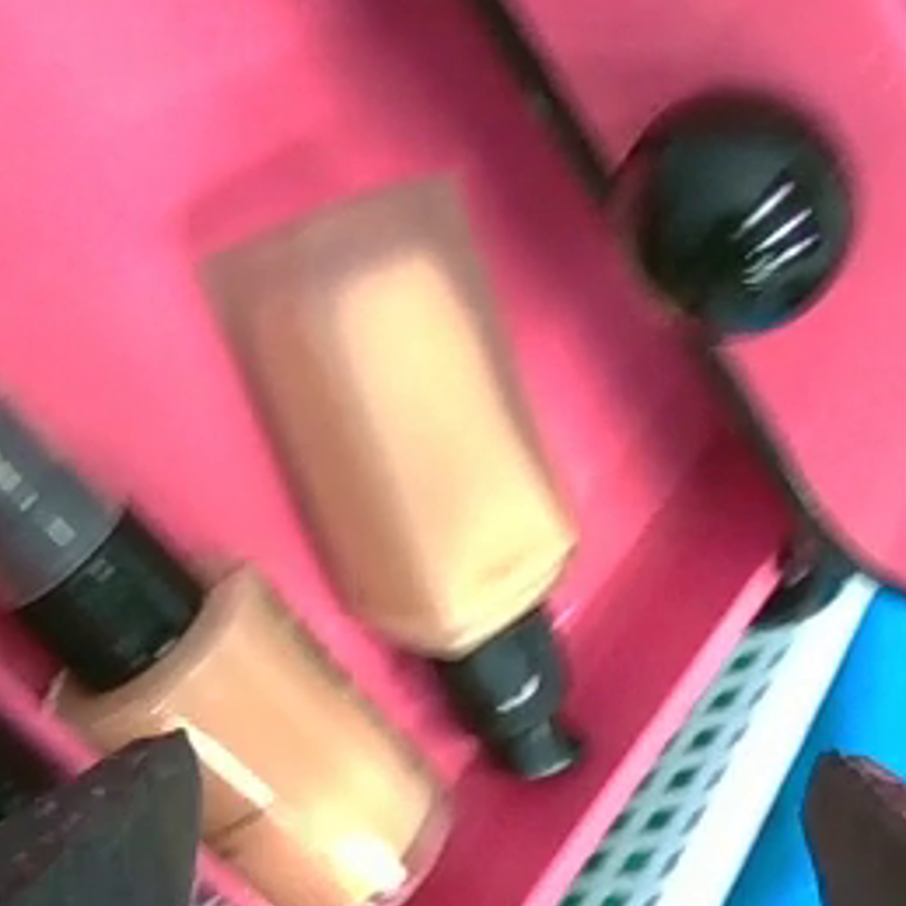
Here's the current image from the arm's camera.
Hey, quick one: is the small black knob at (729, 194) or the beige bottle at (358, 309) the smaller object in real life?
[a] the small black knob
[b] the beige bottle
[a]
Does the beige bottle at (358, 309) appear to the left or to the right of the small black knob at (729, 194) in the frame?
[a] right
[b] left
[b]
